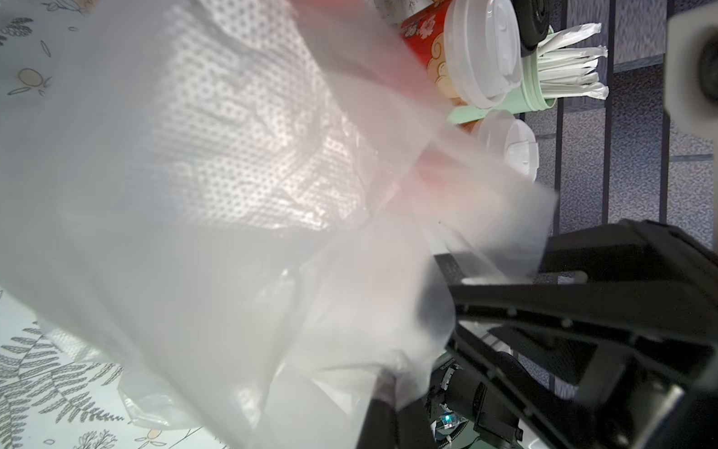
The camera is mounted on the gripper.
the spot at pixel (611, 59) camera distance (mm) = 565
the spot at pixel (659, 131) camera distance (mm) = 516
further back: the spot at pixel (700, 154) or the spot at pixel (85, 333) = spot at pixel (700, 154)
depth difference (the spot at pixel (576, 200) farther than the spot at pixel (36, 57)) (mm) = 430
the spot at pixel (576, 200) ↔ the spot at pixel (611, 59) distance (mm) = 281
